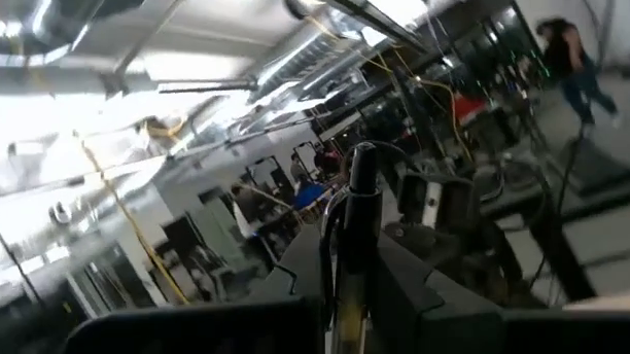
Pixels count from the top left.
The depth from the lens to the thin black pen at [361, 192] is 9 cm.
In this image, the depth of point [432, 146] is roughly 107 cm.
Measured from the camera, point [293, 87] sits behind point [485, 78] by 84 cm.
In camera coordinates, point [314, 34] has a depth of 421 cm.
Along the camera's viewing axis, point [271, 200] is 481 cm out.
